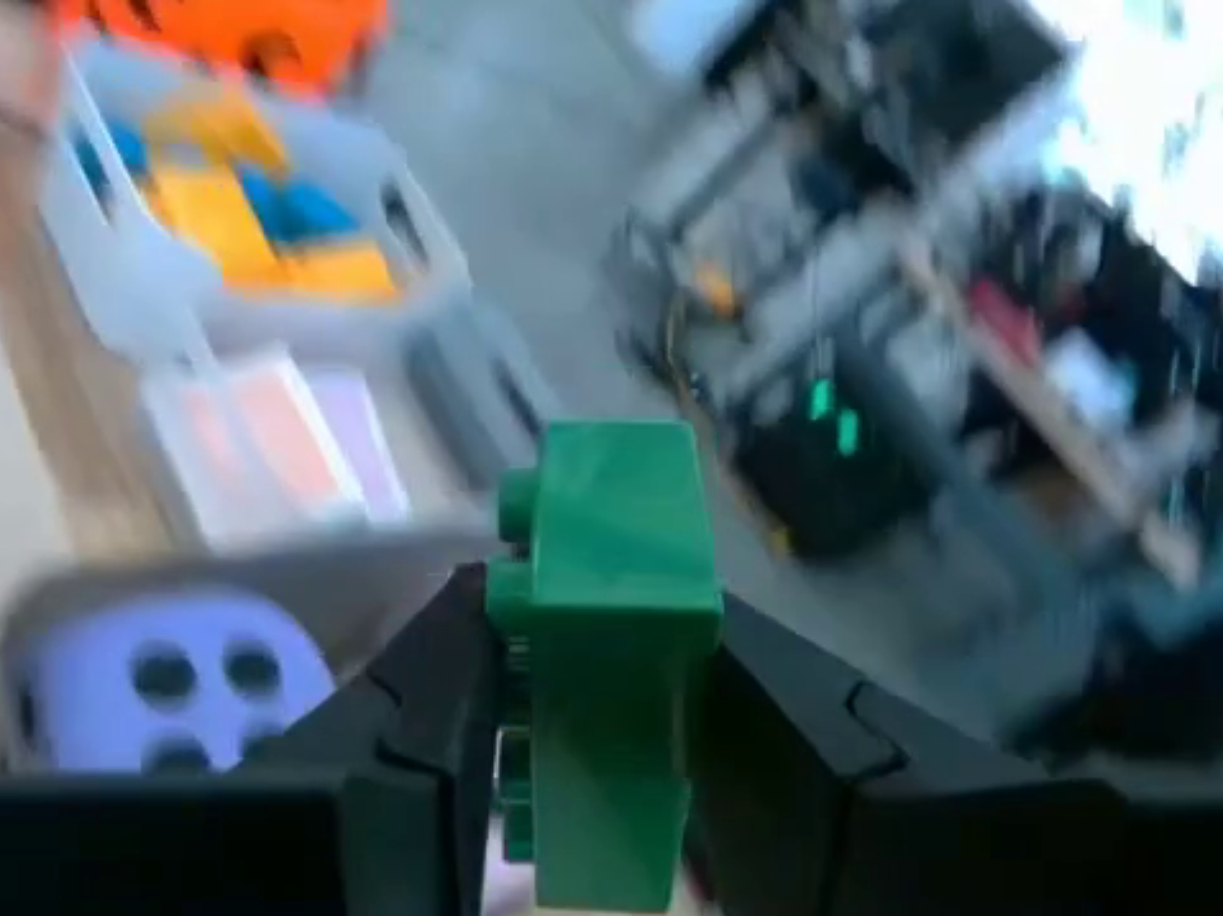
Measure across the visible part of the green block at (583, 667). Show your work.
Physical size ≈ 2.0 cm
Opposite edges: (510, 667), (702, 667)
Size in the image = 702 - 510 = 192 px
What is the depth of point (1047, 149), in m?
2.813
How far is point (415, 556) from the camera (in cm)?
34.4
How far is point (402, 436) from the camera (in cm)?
48.2
